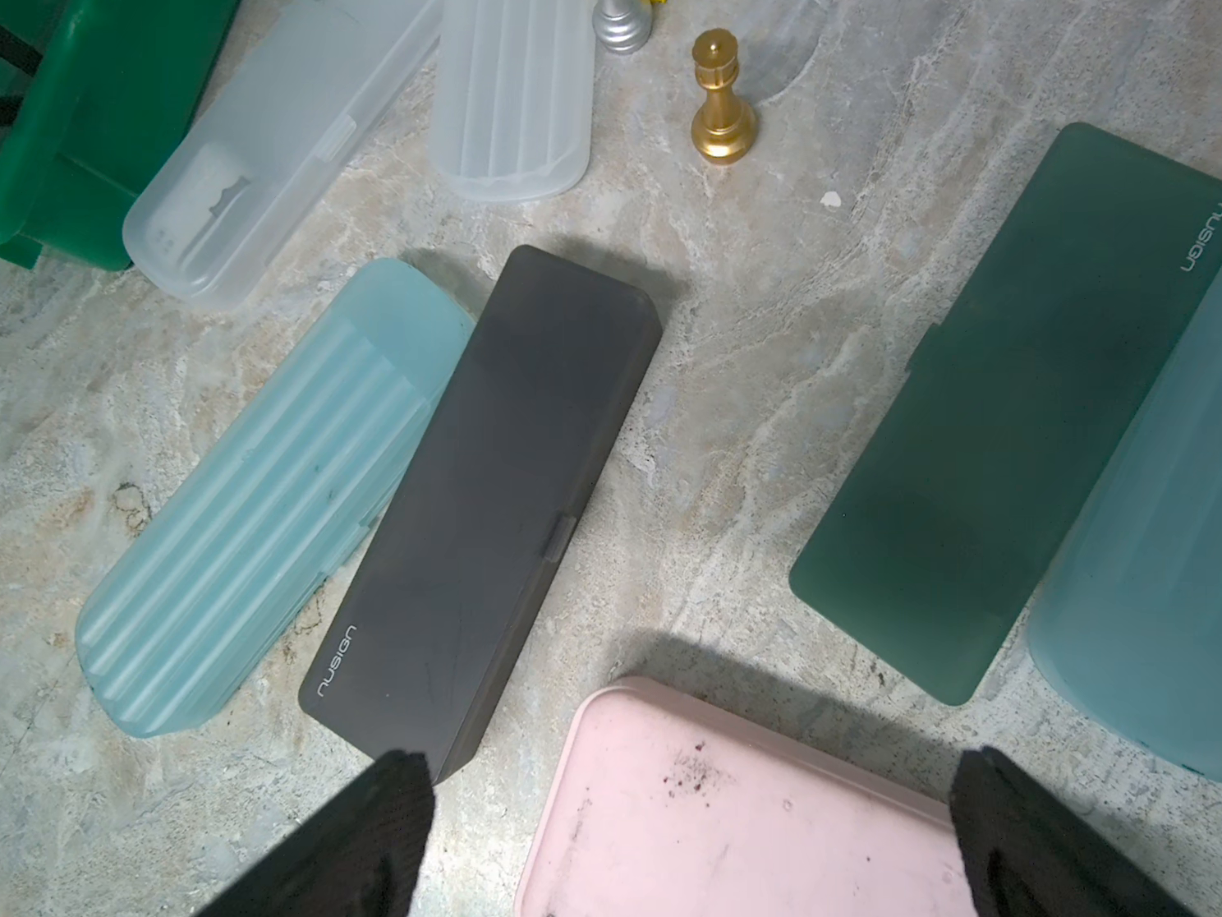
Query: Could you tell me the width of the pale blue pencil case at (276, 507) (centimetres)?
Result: approximately 8.2 cm
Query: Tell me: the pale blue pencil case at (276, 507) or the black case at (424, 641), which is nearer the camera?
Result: the black case
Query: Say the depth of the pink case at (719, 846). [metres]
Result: approximately 0.178 m
